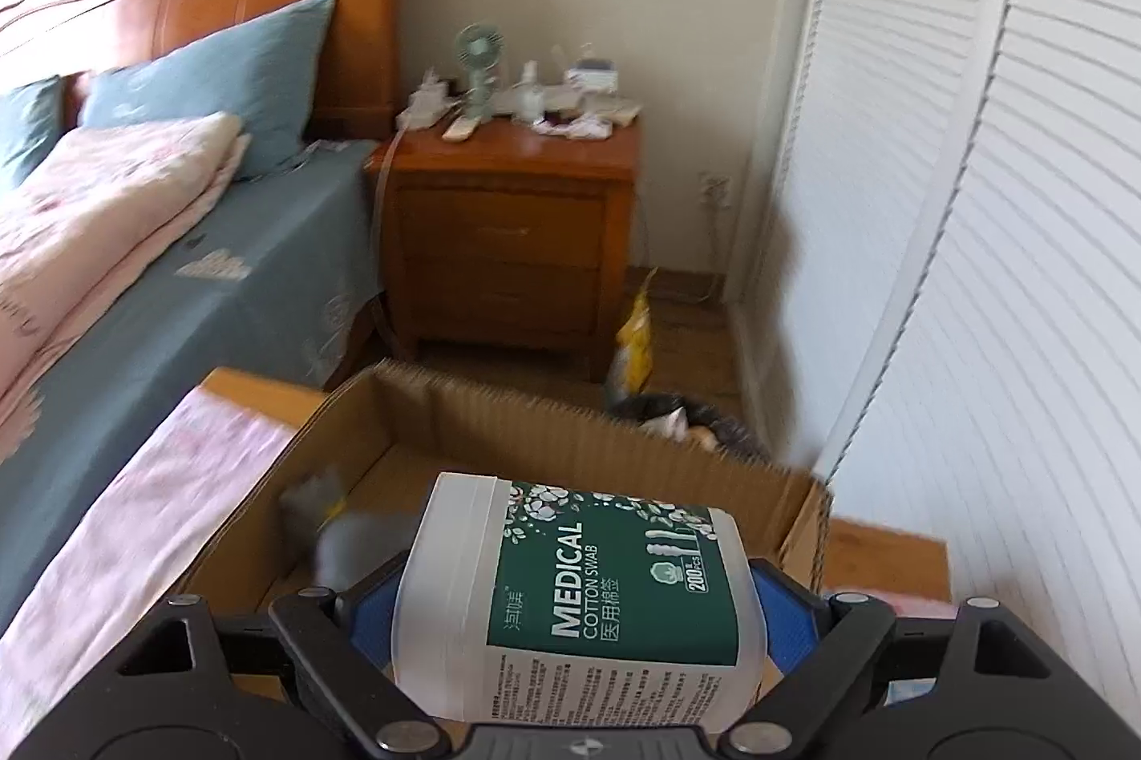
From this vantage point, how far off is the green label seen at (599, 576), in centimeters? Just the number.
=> 11.8
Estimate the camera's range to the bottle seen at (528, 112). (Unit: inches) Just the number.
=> 42.0
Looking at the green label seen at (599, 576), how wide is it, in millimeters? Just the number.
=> 48
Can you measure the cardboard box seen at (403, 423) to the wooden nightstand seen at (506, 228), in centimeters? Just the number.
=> 76.9
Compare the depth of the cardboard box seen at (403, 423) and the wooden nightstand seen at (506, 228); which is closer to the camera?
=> cardboard box
